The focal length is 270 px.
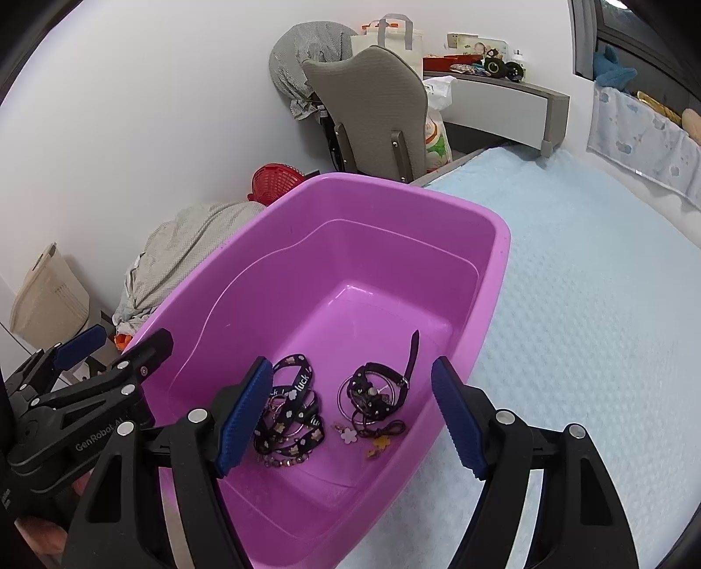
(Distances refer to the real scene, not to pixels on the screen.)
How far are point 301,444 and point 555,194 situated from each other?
2.653 ft

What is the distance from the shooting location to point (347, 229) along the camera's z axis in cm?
36.3

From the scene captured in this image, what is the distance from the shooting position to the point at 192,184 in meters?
0.909

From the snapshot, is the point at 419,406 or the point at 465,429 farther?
the point at 419,406

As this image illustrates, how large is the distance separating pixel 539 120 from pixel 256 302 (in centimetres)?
88.5

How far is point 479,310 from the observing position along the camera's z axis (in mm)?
168

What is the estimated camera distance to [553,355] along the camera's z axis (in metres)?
0.304

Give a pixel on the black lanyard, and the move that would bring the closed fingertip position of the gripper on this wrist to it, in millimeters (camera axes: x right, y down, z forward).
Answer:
(291, 405), offset (-77, 97, 185)

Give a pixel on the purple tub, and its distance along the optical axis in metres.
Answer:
(495,245), 0.205 metres

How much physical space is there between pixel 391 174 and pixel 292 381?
0.730 meters

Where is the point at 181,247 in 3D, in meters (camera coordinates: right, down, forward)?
(-0.580, -0.173, 0.772)

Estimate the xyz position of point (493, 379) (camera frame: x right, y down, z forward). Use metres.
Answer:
(0.185, 0.106, 0.307)

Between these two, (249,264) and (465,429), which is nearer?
(465,429)

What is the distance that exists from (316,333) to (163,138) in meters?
1.010

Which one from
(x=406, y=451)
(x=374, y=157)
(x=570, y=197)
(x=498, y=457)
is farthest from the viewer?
(x=374, y=157)

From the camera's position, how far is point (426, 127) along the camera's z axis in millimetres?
649

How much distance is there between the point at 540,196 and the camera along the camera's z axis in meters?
0.538

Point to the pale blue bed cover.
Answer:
(591, 306)

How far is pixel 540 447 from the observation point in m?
0.062

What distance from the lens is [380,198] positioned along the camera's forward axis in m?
0.302
